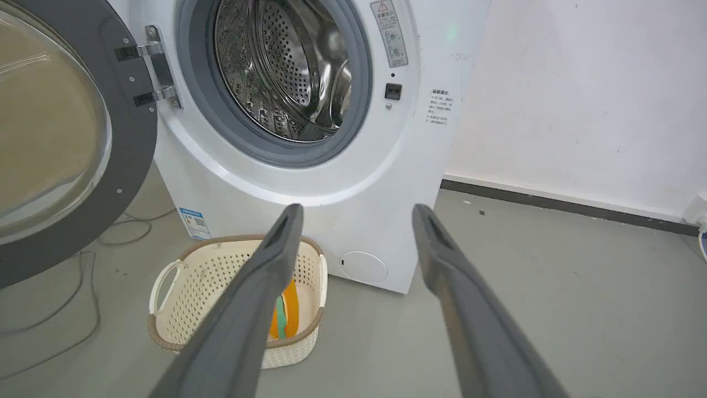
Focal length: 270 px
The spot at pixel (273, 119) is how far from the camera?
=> I'd say 836mm.
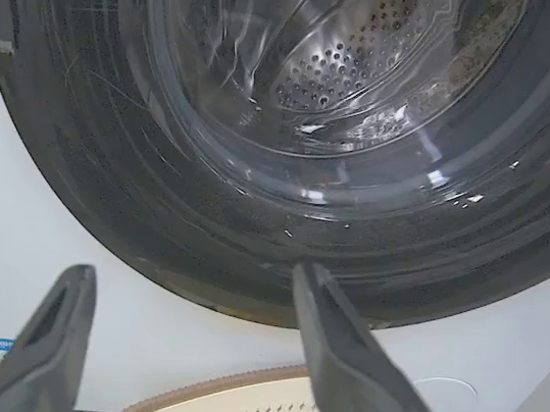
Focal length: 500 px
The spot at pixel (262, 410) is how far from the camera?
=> I'd say 509mm.
